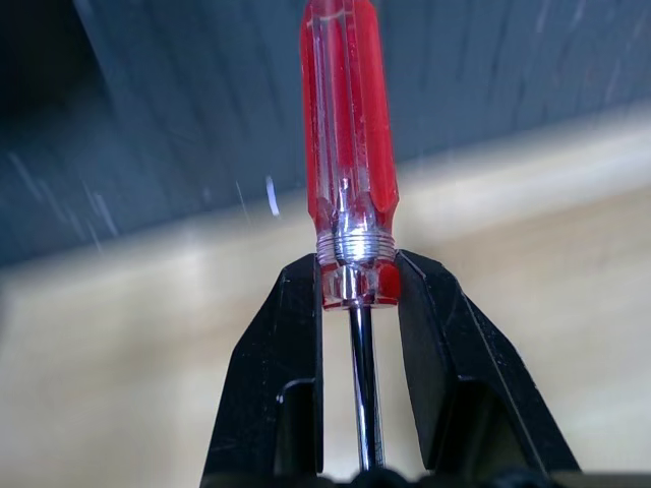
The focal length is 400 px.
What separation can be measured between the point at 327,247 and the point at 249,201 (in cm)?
21.7

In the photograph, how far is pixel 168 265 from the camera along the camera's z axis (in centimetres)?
33.6

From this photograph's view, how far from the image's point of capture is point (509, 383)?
0.062 metres

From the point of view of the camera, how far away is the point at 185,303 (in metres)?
0.313

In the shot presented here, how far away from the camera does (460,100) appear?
0.269 meters

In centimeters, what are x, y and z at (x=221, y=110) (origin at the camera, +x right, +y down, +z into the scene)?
(-6.3, -8.3, 24.5)

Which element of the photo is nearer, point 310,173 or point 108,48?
point 310,173

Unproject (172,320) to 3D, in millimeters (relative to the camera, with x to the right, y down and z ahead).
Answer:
(-116, 57, 305)

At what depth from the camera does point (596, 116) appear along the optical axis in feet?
0.989

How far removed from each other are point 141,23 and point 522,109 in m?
0.250

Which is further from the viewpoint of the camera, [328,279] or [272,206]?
[272,206]

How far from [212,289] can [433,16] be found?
0.790 feet

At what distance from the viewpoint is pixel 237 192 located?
0.299 m

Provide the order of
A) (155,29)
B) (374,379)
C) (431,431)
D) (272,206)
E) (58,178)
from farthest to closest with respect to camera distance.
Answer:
(272,206) → (58,178) → (155,29) → (374,379) → (431,431)

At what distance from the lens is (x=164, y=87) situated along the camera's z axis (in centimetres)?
22.7

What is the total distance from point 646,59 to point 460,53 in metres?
0.142

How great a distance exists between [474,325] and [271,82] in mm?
209

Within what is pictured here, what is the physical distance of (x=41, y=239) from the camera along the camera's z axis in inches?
11.81

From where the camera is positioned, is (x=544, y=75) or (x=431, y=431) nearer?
(x=431, y=431)

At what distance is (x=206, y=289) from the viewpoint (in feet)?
1.040

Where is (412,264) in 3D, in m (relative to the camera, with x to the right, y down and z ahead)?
(0.020, 0.004, 0.094)

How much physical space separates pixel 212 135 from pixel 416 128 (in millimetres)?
139

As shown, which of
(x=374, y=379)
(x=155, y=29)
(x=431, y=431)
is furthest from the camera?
(x=155, y=29)
